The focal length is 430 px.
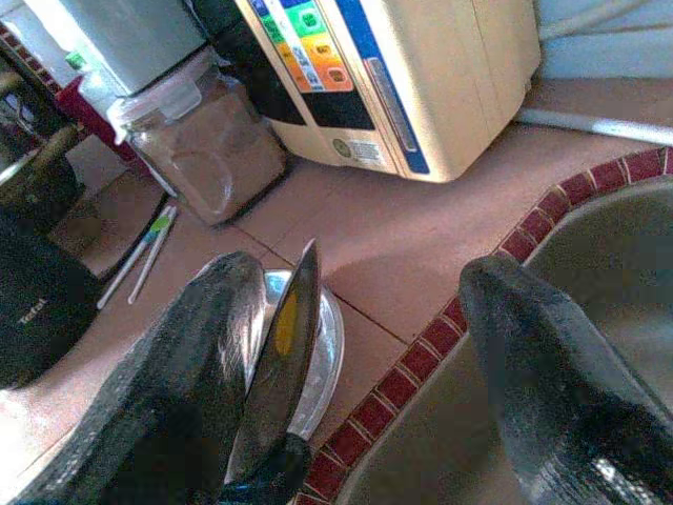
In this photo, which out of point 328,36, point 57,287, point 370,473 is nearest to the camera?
point 370,473

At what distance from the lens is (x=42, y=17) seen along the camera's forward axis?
35.5cm

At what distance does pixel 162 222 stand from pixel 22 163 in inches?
6.62

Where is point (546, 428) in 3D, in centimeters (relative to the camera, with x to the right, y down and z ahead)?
(3.4, 2.9, 6.6)

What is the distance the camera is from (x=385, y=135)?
289 mm

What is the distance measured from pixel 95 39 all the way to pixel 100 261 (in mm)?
268

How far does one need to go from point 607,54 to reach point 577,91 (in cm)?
2.9

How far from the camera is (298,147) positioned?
40.8 cm

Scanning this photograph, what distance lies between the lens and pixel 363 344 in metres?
0.258

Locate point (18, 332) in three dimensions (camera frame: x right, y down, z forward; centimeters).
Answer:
(-28.9, 7.8, 38.4)

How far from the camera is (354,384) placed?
0.242 meters

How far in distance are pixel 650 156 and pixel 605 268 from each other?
2.98 inches

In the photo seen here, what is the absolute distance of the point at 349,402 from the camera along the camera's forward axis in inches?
9.29

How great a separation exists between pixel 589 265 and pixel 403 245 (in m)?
0.124

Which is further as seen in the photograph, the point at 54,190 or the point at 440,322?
the point at 54,190

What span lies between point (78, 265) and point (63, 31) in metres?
0.221

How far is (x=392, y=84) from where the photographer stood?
248 mm

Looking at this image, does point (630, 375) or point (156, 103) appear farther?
point (156, 103)

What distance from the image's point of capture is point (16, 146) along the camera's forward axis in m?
0.492

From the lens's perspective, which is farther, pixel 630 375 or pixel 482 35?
pixel 482 35

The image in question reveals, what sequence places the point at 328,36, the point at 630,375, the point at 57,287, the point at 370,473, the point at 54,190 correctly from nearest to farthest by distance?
the point at 630,375, the point at 370,473, the point at 328,36, the point at 57,287, the point at 54,190

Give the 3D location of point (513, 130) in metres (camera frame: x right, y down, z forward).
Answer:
(0.139, -0.091, 0.325)

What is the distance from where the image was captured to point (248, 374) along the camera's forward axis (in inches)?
3.50
